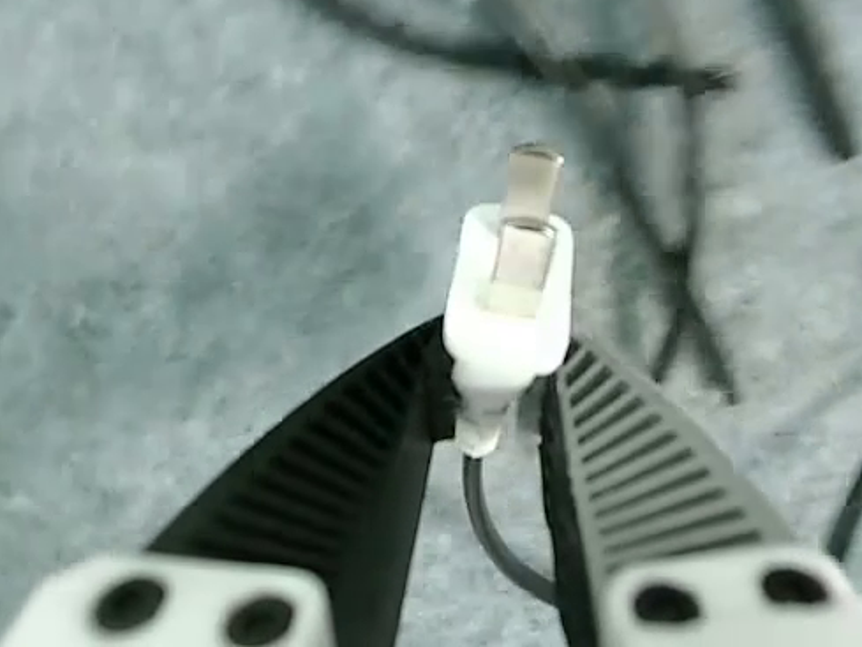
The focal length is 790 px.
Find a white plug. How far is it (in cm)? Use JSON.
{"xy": [513, 275], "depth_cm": 9.9}
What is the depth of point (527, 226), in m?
0.095
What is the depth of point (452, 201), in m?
0.137
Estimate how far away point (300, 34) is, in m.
0.120
